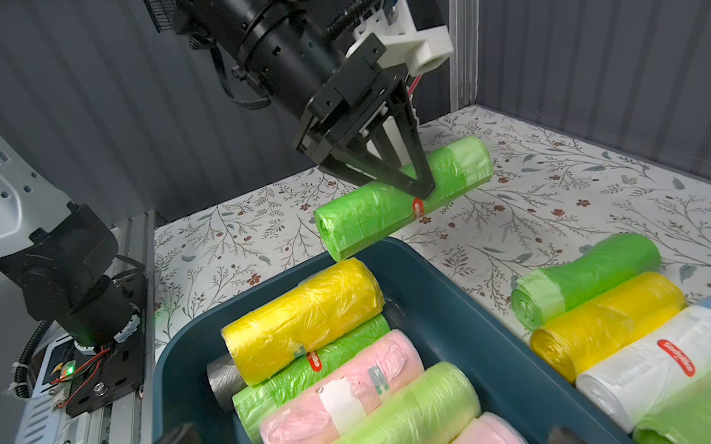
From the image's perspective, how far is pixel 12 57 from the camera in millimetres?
566

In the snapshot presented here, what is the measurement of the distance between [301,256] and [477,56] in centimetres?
63.2

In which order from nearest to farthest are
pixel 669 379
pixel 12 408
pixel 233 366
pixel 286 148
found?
pixel 669 379 → pixel 233 366 → pixel 12 408 → pixel 286 148

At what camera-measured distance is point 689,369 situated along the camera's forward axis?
0.234 meters

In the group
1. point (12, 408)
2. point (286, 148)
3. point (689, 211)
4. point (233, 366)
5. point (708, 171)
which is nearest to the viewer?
point (233, 366)

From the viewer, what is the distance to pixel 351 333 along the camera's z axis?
30.7 cm

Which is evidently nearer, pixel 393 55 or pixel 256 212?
pixel 393 55

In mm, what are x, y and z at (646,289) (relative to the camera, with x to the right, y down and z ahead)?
(254, 55, 290)

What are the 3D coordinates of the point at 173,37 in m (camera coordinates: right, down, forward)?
(-0.305, -0.287, 0.631)

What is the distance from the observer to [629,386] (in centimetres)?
23.1

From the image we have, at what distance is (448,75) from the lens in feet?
2.849

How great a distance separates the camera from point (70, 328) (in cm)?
39.2

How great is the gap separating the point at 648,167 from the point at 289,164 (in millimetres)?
652

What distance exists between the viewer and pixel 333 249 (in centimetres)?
25.1

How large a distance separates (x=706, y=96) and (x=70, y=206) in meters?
0.780

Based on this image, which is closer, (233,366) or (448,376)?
(448,376)

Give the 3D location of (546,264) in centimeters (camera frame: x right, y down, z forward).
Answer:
(21.9, 4.6, 38.8)

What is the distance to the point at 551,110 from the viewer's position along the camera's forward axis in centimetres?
68.3

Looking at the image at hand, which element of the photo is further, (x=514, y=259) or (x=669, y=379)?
(x=514, y=259)

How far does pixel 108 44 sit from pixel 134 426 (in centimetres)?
54.9

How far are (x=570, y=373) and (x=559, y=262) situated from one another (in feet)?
0.506

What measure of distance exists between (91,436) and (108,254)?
0.564 feet

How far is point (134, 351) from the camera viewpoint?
1.319 ft
